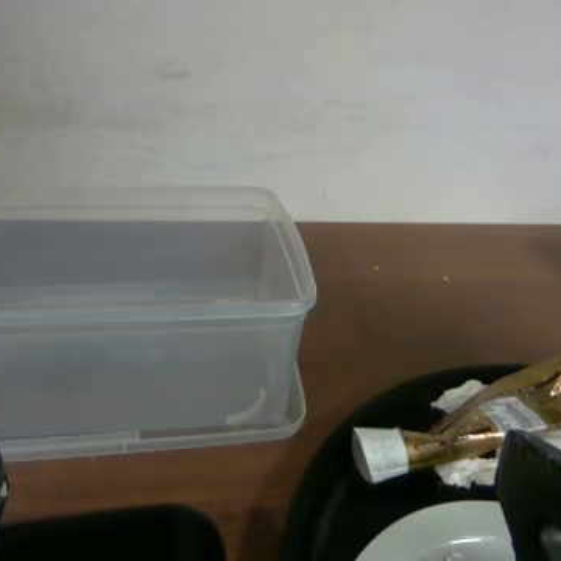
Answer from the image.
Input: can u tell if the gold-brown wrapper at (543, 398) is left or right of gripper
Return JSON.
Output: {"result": "right"}
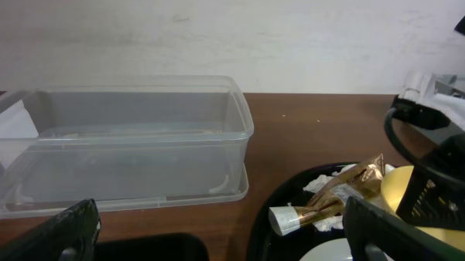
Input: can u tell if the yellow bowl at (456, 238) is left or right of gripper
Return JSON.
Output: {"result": "right"}
